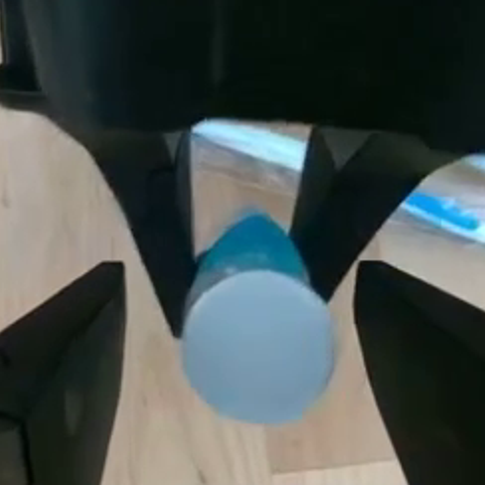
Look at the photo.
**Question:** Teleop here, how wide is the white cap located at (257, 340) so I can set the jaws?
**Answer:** about 21 mm

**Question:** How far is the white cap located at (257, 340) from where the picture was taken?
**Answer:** about 89 mm

